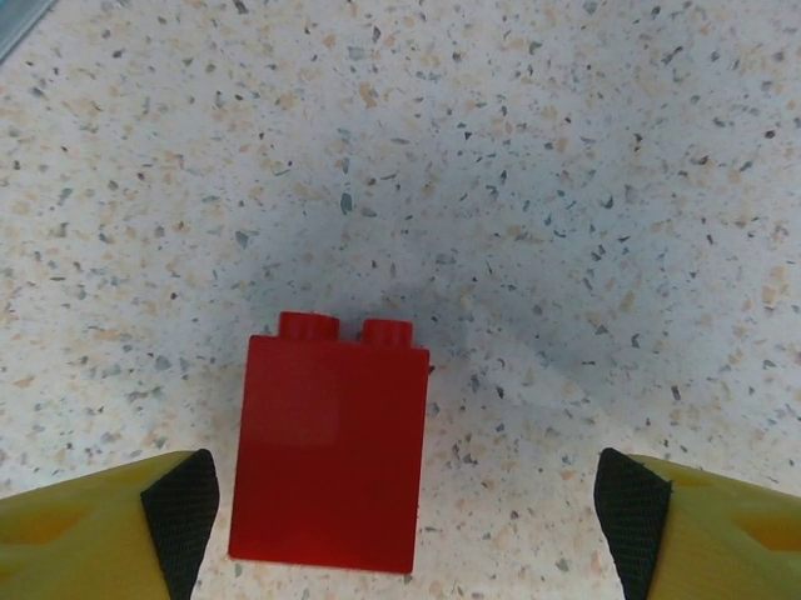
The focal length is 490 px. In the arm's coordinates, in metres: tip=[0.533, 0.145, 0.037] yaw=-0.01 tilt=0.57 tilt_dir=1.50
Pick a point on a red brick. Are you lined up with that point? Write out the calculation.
Red brick: at (332, 443)
Where the gripper would land: (407, 478)
Gap right in the picture ~ -0.014 m
Gap up in the picture ~ 0.007 m
Picture right, in the arm's axes = (cos(yaw), sin(yaw)) = (cos(-0.01), sin(-0.01)) = (1.000, -0.010)
Picture up, in the arm's axes = (-sin(yaw), cos(yaw)) = (0.010, 1.000)
Move = gap right * picture right + gap up * picture up = -0.014 * (1.000, -0.010) + 0.007 * (0.010, 1.000) = (-0.014, 0.007) m
New position = tip + move = (0.533, 0.145) + (-0.014, 0.007) = (0.519, 0.152) m
Length of the move = sqrt((-0.014)**2 + 0.007**2) = 0.016 m
Lined up (within 0.02 m)? 0.016 < 0.02, so yes
